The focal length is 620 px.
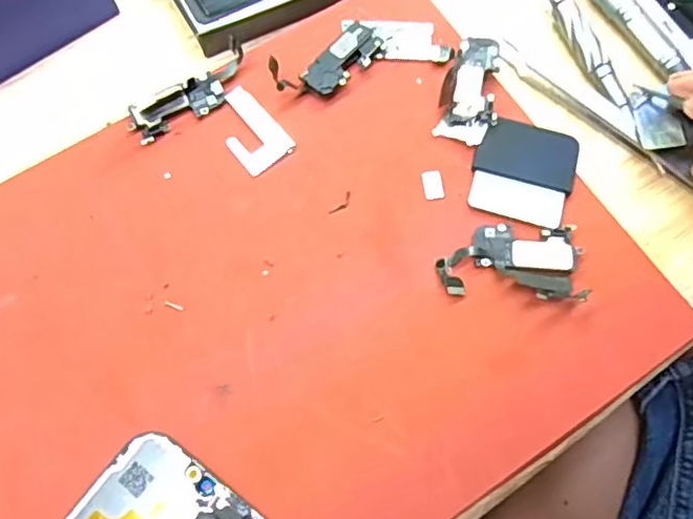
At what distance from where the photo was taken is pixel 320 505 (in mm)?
207

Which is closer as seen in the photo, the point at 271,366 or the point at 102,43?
the point at 271,366

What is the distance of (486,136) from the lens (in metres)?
0.246

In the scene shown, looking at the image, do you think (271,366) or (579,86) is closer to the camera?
(271,366)

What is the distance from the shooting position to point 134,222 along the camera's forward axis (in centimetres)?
23.6

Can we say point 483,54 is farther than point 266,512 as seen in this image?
Yes

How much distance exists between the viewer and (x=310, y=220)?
239 millimetres

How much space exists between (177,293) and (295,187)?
61 mm

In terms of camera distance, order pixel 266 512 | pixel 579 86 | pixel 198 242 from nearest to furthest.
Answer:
1. pixel 266 512
2. pixel 198 242
3. pixel 579 86

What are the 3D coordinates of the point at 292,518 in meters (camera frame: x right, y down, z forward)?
(-0.018, 0.086, 0.205)

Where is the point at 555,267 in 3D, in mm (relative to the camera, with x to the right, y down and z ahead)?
(78, 3, 232)

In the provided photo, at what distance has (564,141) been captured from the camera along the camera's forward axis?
0.813ft

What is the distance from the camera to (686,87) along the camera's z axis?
0.790 feet

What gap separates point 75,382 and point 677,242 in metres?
0.237

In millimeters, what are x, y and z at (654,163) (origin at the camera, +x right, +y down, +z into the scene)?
(127, -40, 254)

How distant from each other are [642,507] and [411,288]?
0.249 metres

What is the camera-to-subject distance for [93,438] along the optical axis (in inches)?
8.22

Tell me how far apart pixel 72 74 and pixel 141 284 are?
10.8 centimetres

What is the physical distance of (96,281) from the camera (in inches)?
8.92

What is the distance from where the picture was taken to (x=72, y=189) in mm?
240

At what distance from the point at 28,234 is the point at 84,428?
3.09 inches

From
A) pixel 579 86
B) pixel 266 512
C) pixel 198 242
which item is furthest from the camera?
pixel 579 86

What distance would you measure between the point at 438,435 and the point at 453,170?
10.2 centimetres
